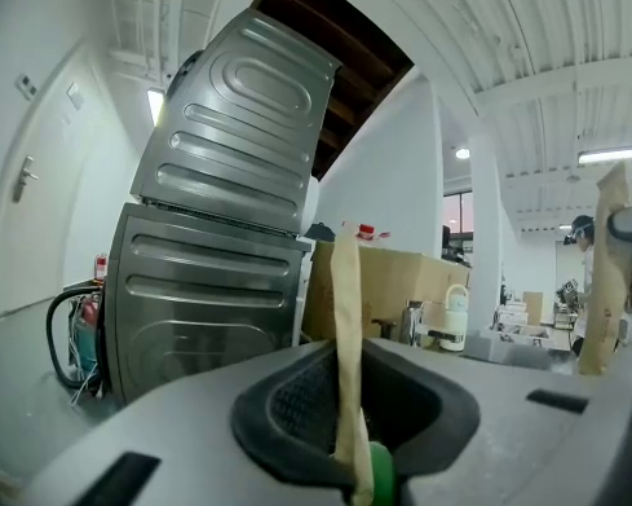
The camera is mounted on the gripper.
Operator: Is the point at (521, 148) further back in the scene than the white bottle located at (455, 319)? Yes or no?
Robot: yes
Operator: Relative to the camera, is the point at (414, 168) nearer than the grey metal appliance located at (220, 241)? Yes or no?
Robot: no
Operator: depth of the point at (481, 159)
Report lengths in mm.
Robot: Close to 1395 mm.
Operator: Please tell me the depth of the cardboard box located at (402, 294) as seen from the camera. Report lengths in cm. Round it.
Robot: Maybe 53 cm.
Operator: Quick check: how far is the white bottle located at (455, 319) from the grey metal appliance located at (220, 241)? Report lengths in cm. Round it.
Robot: Straight line: 74 cm.
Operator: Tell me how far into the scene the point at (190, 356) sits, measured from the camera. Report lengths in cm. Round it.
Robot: I'd estimate 45 cm.
